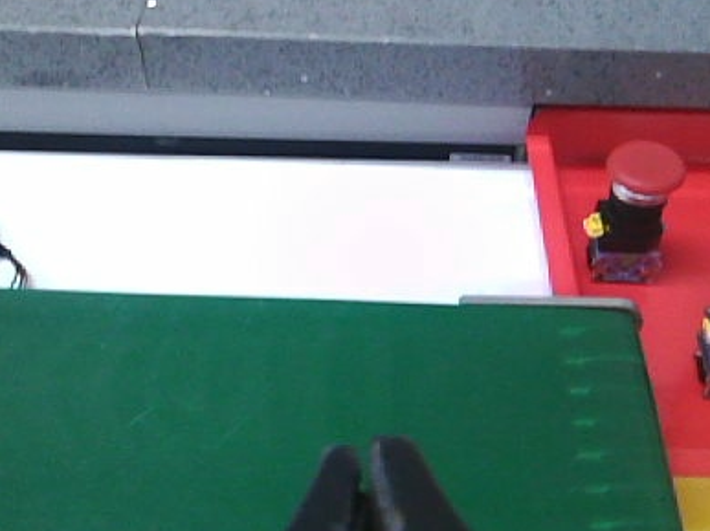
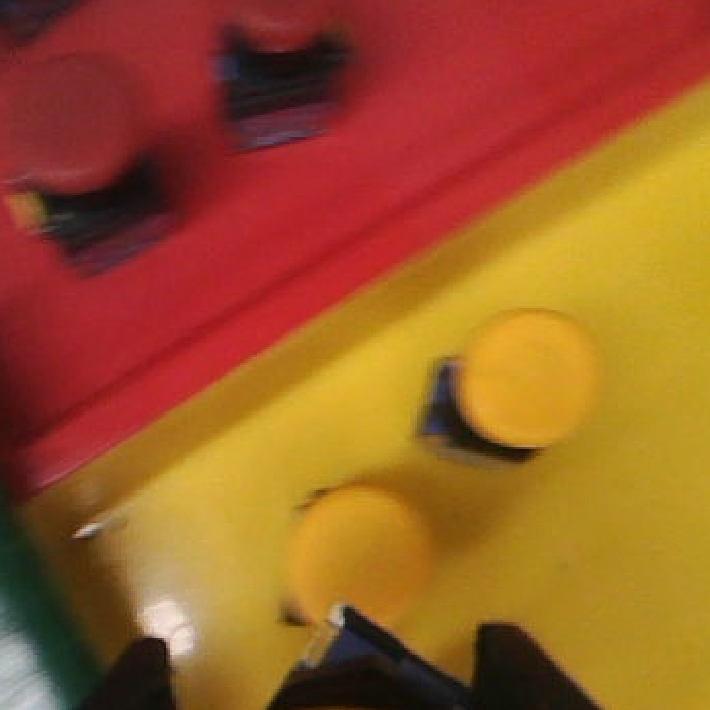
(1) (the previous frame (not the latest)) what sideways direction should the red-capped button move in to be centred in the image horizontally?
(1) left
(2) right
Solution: (1) left
